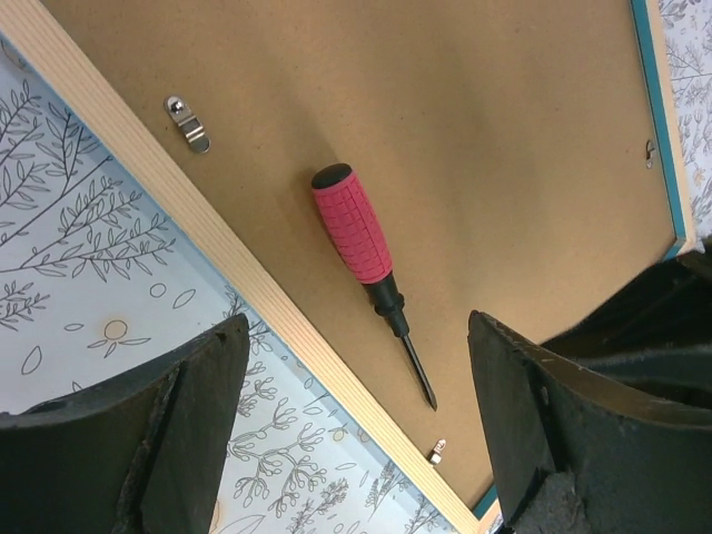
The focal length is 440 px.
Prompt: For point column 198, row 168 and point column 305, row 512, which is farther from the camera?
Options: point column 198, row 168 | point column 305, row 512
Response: point column 305, row 512

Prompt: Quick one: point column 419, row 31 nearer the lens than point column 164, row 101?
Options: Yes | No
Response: No

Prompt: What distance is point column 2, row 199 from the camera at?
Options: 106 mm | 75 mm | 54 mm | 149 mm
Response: 149 mm

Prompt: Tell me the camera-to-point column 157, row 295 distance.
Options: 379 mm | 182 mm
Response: 182 mm

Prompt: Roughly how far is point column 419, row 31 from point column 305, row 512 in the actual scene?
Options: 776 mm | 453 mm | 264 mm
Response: 264 mm

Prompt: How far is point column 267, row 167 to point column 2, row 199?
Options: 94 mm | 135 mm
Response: 94 mm

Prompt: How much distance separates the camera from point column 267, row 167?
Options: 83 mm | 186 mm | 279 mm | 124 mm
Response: 186 mm

